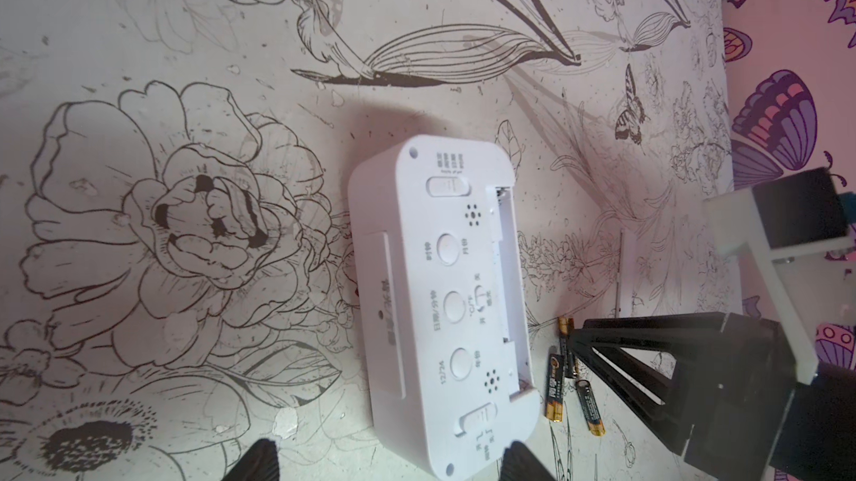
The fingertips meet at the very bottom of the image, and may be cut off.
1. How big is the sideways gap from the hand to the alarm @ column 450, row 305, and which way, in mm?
Right 24 millimetres.
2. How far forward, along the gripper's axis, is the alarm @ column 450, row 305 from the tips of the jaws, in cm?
Roughly 6.3 centimetres.
